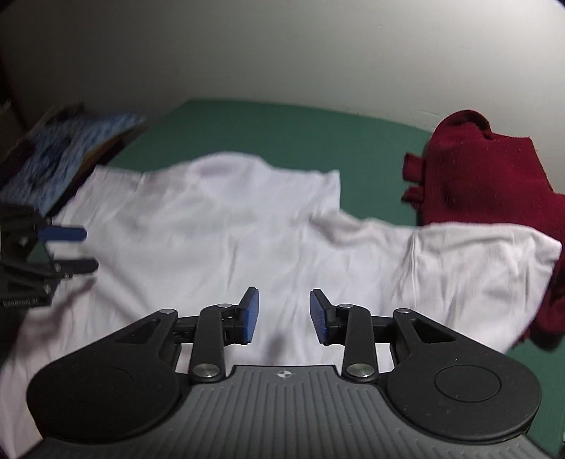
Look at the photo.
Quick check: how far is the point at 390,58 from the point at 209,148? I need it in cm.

34 centimetres

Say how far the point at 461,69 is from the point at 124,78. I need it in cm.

87 centimetres

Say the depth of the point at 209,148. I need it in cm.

36 centimetres

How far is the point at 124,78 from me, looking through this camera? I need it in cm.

60 centimetres

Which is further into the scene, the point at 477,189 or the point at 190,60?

The point at 190,60

